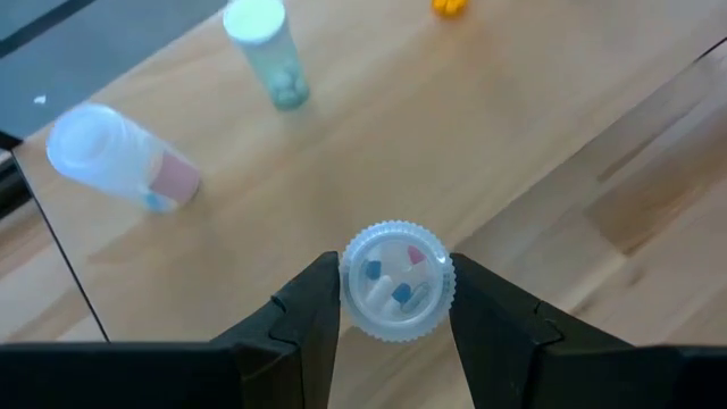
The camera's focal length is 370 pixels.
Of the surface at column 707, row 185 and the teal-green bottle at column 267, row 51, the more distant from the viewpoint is the surface at column 707, row 185.
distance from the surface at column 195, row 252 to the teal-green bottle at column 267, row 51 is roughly 103 millimeters
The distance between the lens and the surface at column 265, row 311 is 69 millimeters.
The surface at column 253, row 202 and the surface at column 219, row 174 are 26 millimeters apart.
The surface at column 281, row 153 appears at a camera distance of 196 millimeters.
